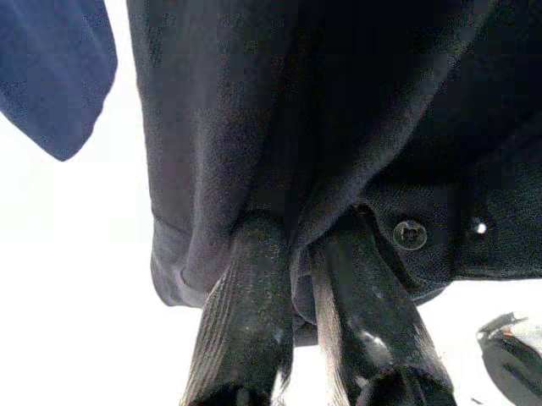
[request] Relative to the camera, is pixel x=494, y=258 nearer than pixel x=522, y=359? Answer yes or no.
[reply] yes
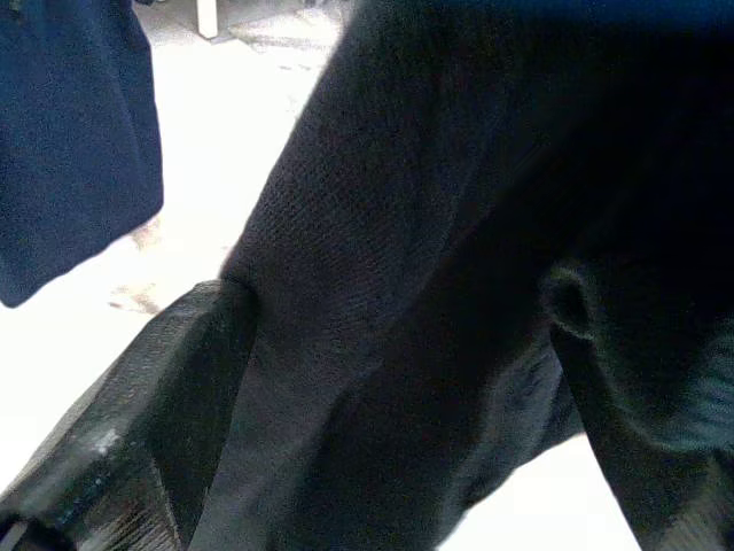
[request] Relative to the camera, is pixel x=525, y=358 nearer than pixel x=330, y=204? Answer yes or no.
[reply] no
